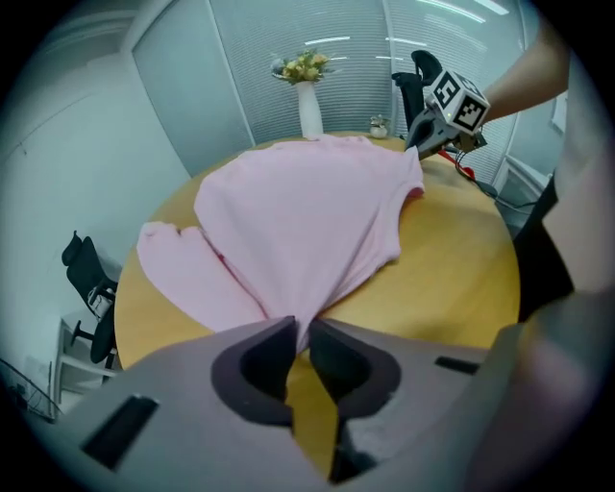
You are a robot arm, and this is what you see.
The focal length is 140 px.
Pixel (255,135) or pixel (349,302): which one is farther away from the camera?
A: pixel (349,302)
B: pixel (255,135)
B
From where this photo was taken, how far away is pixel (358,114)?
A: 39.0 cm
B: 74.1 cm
B
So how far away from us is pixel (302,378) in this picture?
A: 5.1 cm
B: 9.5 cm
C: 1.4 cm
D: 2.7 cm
B
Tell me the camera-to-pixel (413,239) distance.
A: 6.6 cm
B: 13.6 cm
B
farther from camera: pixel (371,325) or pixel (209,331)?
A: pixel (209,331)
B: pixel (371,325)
A
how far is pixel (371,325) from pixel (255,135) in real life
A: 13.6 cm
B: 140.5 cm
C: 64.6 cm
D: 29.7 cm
B
